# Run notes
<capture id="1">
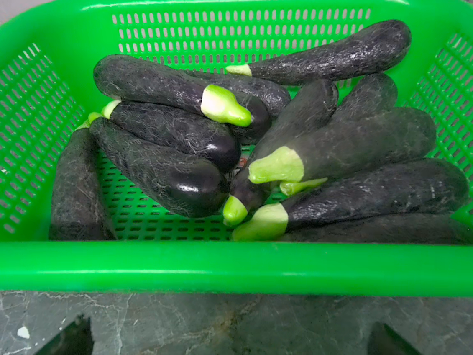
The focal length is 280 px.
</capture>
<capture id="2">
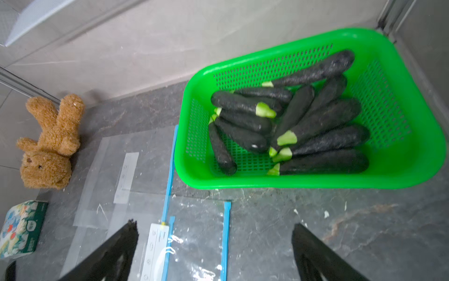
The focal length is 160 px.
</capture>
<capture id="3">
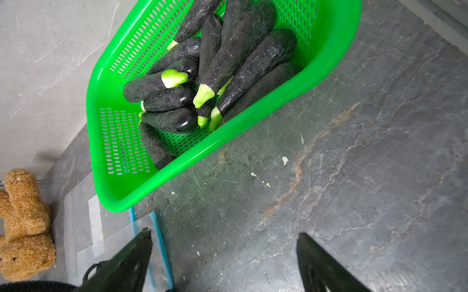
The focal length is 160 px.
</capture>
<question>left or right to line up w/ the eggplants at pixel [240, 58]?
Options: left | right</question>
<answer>right</answer>
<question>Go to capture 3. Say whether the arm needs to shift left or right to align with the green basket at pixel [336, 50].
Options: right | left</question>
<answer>right</answer>
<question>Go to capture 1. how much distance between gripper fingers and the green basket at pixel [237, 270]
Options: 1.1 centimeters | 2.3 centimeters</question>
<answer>2.3 centimeters</answer>
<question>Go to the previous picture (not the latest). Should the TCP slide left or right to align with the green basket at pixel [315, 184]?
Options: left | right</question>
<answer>right</answer>
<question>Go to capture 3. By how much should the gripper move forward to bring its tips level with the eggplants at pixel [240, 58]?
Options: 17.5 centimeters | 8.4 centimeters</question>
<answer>17.5 centimeters</answer>
